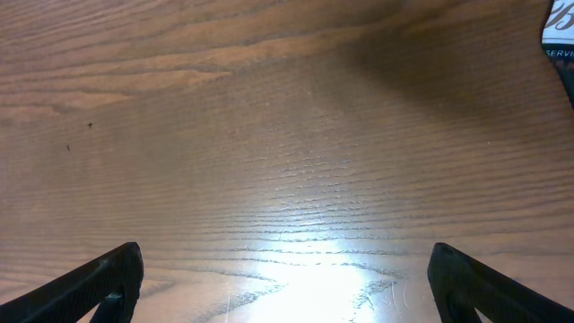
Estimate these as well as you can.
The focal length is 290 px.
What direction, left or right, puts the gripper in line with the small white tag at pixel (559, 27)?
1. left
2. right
2.
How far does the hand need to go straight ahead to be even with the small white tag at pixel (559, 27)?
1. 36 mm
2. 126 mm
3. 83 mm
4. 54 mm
2.
